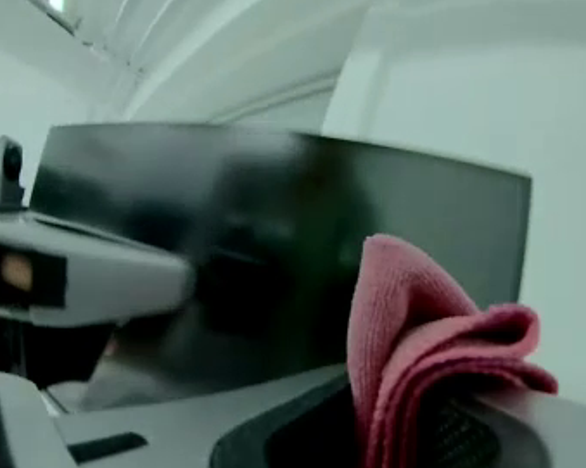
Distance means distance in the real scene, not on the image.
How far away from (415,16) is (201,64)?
127.5 centimetres

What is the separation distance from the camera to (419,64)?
407mm

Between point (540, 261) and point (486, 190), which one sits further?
point (540, 261)

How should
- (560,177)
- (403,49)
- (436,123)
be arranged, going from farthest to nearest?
(403,49), (436,123), (560,177)

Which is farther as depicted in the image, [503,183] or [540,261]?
[540,261]

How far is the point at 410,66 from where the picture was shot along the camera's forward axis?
16.55 inches

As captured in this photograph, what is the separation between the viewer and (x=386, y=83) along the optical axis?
45.0 centimetres

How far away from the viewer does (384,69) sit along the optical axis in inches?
17.87

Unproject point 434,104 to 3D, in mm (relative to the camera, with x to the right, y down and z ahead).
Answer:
(221, -223, 366)

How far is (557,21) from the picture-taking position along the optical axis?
22.3cm

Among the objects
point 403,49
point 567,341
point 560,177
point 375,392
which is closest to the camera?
point 375,392

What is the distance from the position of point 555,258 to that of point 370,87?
429 mm

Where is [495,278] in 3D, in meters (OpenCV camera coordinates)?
(0.127, 0.030, 0.133)

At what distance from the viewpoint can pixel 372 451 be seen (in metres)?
0.076

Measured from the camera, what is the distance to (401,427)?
0.074 meters

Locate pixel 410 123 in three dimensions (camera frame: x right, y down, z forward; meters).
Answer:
(0.187, -0.191, 0.391)

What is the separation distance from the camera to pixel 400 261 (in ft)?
0.285

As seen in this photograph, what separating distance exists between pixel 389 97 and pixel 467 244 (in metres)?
0.401

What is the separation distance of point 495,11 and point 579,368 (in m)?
0.628

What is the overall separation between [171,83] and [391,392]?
2.080 metres

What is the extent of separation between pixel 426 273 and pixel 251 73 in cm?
116.5

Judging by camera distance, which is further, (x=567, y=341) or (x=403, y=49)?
(x=403, y=49)

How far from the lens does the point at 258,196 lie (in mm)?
198
